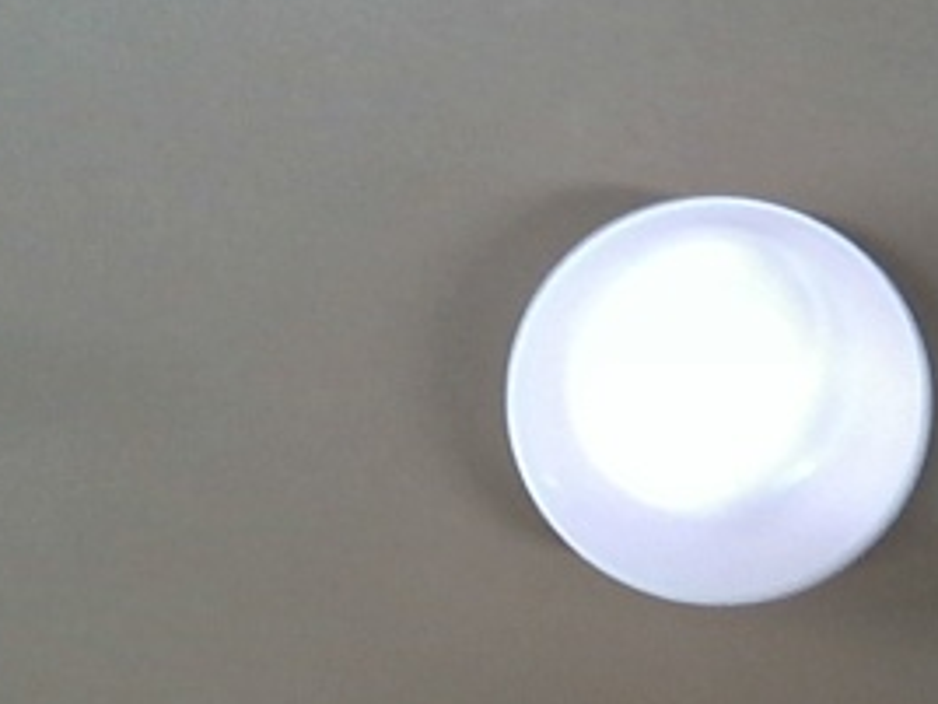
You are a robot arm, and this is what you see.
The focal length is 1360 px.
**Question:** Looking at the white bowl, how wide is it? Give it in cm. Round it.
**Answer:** 12 cm

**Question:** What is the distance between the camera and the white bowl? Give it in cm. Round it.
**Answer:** 43 cm

